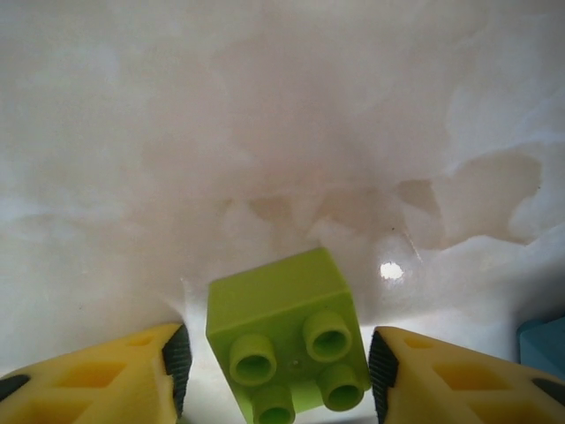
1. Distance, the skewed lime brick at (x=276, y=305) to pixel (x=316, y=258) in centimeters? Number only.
1.7
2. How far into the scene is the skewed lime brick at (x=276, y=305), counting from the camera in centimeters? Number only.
7.4
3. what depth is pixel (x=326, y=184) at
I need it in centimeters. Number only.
8.3
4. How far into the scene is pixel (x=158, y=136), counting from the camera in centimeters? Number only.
7.3
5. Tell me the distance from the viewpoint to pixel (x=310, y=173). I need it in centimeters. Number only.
8.1
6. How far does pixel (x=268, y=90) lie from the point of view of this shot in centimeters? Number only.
7.3
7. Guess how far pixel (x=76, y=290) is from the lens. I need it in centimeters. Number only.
8.4
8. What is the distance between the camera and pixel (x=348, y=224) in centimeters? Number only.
8.8
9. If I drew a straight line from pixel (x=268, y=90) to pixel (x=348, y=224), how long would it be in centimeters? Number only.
3.8
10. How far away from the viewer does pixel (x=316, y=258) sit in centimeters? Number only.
8.5
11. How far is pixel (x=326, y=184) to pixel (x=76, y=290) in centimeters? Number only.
6.6
